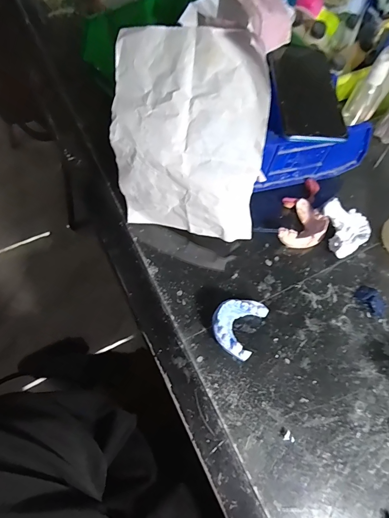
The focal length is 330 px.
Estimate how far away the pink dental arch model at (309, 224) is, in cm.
41.0
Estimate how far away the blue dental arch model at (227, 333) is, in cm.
34.9
